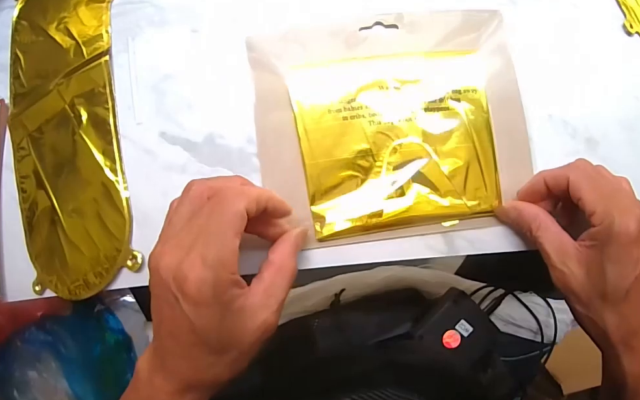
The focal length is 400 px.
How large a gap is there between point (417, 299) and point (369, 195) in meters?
0.257

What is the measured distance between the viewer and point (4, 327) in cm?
66.8

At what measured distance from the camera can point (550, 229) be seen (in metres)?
0.228

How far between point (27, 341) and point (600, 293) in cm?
101.6

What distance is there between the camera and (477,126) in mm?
259

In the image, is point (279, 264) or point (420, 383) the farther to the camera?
point (420, 383)

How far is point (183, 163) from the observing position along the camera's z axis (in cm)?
28.2

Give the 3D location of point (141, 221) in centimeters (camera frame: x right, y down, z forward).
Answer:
(-13.4, 1.1, 28.2)

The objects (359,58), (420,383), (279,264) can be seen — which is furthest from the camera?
(420,383)

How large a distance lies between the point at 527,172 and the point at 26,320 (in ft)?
3.110

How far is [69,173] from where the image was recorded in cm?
28.8

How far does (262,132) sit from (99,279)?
0.168 meters

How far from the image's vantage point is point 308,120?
0.892 ft

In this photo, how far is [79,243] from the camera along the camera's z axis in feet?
0.922

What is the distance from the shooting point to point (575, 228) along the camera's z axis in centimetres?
23.8

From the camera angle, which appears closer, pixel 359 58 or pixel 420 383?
pixel 359 58

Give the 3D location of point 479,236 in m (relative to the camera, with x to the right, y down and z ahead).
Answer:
(0.111, 0.022, 0.263)

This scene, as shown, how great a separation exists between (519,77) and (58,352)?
94.9cm

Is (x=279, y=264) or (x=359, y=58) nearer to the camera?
(x=279, y=264)

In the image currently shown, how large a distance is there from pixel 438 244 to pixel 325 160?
0.095 meters

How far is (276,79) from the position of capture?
0.276 metres

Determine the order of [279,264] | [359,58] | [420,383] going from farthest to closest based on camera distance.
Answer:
1. [420,383]
2. [359,58]
3. [279,264]

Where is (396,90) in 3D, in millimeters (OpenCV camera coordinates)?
(50, -77, 264)
